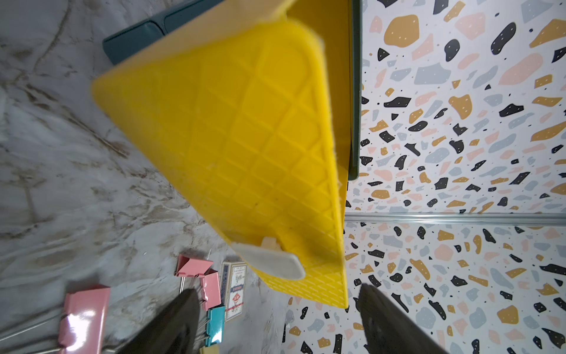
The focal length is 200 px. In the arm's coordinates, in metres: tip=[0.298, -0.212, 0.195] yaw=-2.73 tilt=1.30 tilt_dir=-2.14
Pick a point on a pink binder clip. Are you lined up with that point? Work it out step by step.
Pink binder clip: at (191, 267)
Where the gripper would land if it went straight down: (55, 263)
Gap right in the picture ~ 0.131 m
Gap up in the picture ~ -0.037 m
Picture right, in the arm's axes = (cos(yaw), sin(yaw)) = (cos(-2.73), sin(-2.73)) = (-0.916, -0.400)
Picture up, in the arm's axes = (-sin(yaw), cos(yaw)) = (0.400, -0.916)
Move = gap right * picture right + gap up * picture up = 0.131 * (-0.916, -0.400) + (-0.037) * (0.400, -0.916) = (-0.135, -0.019) m
Goal = tip + move = (0.298, -0.212) + (-0.135, -0.019) = (0.163, -0.231) m
Distance to move = sqrt((-0.135)**2 + (-0.019)**2) = 0.136 m
Lined up (within 0.02 m)? 0.136 >= 0.02, so no
